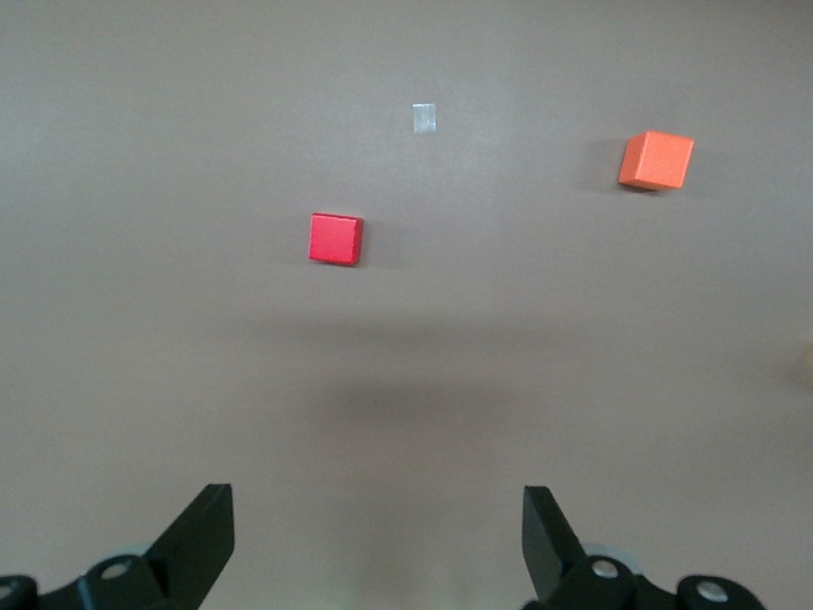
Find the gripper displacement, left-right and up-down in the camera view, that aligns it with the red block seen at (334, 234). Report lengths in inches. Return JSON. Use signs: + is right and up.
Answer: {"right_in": -2.7, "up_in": 4.3}
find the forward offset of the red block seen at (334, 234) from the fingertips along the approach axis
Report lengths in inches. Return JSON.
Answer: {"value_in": 14.1}
